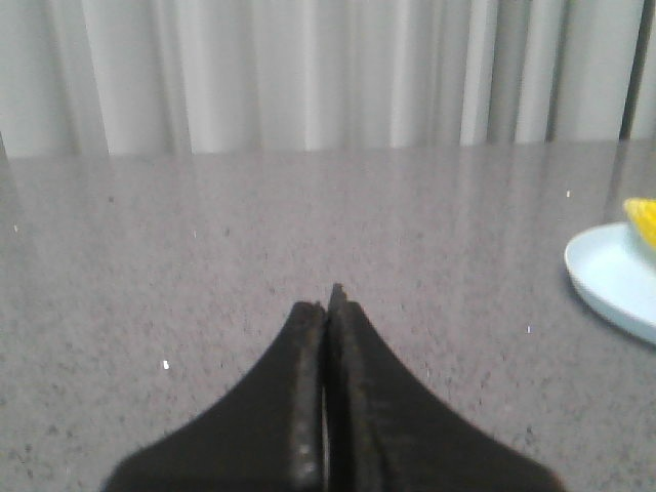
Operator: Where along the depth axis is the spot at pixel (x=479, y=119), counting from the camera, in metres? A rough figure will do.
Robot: approximately 0.77 metres
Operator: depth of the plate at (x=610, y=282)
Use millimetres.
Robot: approximately 369 millimetres
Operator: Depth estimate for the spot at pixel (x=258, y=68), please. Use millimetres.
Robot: approximately 756 millimetres
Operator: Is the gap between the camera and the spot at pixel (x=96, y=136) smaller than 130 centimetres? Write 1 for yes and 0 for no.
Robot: 1
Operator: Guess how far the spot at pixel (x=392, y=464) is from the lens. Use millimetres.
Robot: approximately 59 millimetres
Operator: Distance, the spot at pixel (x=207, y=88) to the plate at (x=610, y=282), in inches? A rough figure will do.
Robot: approximately 23 inches
